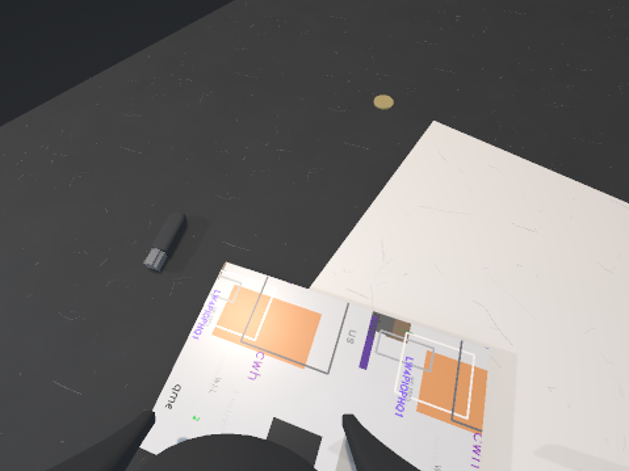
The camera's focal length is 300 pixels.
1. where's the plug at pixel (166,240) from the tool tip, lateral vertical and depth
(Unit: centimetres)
Left: 7.8 centimeters; up: 8.9 centimeters; forward: 10.7 centimeters
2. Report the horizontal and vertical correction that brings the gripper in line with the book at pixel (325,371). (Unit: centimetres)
Right: 4.7 centimeters; up: 0.2 centimeters
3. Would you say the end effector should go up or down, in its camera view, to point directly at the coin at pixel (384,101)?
Up
